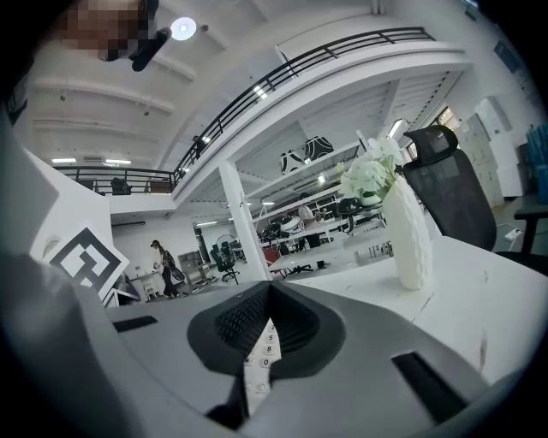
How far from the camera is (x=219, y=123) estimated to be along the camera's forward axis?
232.0cm

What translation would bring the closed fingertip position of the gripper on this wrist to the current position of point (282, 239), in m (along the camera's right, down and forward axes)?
(0.152, 0.275, 1.713)

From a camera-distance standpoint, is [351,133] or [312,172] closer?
[312,172]

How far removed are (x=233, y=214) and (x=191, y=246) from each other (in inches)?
140.93

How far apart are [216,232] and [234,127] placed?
17.665 feet

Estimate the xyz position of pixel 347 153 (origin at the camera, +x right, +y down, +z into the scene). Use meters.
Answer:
(1.004, -0.849, 1.480)

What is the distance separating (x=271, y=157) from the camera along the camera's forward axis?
304.1cm

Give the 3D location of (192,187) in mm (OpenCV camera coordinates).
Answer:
(-1874, -689, 2721)

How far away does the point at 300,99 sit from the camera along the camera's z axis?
1.373 m

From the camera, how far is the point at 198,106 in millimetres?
2761

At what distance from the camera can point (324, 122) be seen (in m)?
2.077

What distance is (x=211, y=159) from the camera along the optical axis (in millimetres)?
2295

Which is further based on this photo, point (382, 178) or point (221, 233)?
point (221, 233)

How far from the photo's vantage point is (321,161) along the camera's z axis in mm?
1491

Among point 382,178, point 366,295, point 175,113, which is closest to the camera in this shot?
point 382,178

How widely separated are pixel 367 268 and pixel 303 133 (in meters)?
2.842

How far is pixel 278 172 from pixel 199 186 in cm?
241.9

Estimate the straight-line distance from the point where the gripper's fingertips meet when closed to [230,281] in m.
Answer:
4.072

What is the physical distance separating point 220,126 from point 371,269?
322.0cm

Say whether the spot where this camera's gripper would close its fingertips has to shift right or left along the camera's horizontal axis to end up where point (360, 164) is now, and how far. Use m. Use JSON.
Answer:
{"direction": "right", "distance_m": 0.137}

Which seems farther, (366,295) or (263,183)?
(263,183)

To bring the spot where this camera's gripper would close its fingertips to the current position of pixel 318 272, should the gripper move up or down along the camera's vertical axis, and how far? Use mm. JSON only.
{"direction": "down", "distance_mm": 998}

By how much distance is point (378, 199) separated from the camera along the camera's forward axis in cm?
122.4

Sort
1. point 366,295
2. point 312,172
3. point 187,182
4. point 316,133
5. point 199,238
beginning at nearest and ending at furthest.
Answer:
point 366,295
point 312,172
point 316,133
point 187,182
point 199,238

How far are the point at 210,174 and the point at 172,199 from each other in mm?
1946

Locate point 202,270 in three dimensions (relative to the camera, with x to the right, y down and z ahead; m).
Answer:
(-2.590, 2.010, 4.280)

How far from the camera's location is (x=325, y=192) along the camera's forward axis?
1482 millimetres
